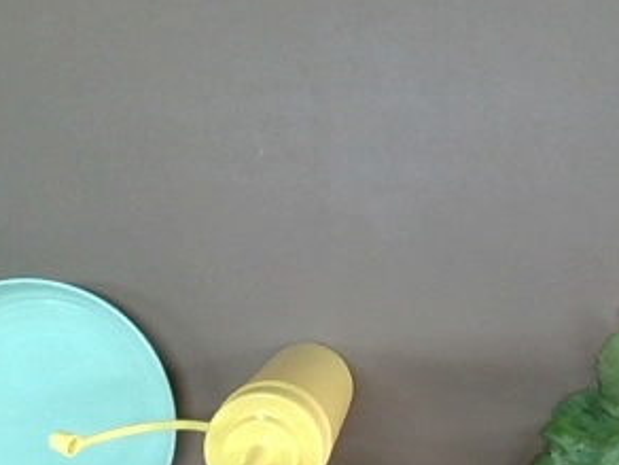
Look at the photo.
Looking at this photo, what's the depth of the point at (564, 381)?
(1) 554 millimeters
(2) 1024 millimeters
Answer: 1
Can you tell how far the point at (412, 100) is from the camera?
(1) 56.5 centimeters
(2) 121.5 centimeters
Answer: 1
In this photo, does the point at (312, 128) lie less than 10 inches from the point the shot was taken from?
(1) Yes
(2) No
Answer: 2
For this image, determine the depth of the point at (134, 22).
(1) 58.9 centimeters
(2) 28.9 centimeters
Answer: 1
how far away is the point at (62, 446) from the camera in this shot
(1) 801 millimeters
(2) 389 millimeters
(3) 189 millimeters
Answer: 2
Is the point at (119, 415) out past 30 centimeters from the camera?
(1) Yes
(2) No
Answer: 1
